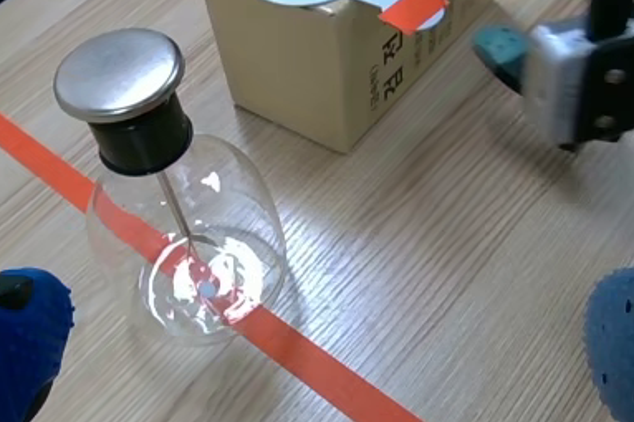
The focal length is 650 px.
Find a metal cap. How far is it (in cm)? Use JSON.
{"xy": [120, 73], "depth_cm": 23.8}
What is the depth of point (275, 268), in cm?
34.5
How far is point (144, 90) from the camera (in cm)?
23.2
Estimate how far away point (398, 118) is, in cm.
41.0
